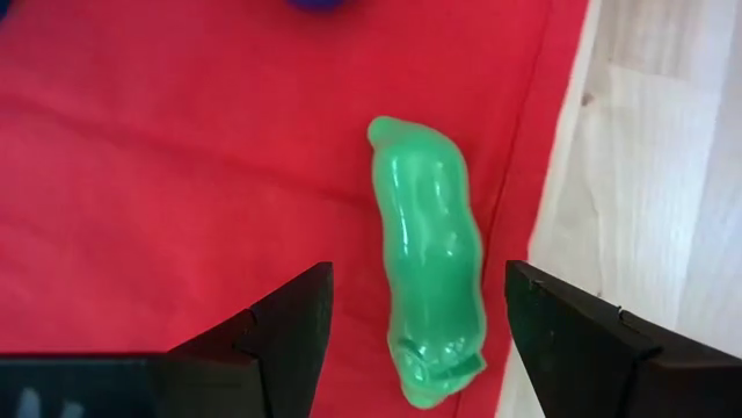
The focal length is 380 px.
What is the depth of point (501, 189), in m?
0.13
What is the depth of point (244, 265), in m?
0.12
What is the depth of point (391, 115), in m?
0.13
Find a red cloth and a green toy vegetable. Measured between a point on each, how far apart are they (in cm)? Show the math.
Red cloth: pixel (189, 106), depth ≈ 13.2 cm
Green toy vegetable: pixel (421, 179), depth ≈ 10.7 cm
Difference across the image ≈ 8.3 cm
Depth difference = 13.2 - 10.7 = 2.5 cm
Distance = √(difference across the image² + depth difference²) = √(8.3² + 2.5²) = 8.7 cm
